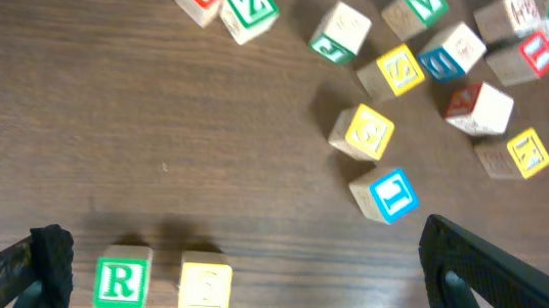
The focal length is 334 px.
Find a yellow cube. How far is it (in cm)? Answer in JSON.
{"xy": [205, 284], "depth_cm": 21.0}
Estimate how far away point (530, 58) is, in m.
0.27
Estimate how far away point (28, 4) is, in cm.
24.3
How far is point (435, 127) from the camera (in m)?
0.28
